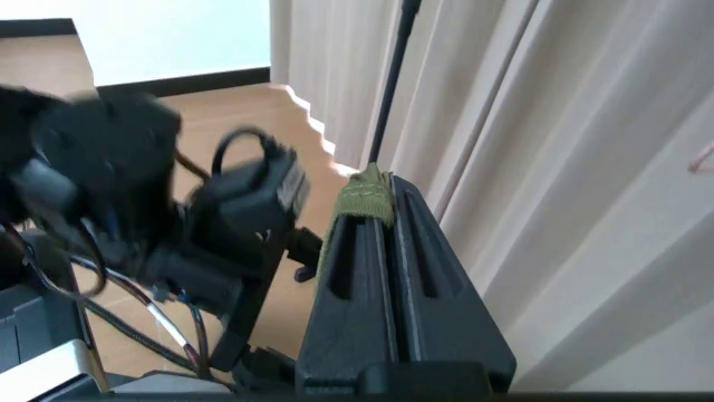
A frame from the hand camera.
The point at [581, 331] nearer to the lens than the point at [693, 381]? True or false?

False.

The point at [34, 65] nearer to the lens than the point at [498, 312]? True or false?

False.

Along the viewing direction, how far away is the point at [228, 86] (feet)?

5.9

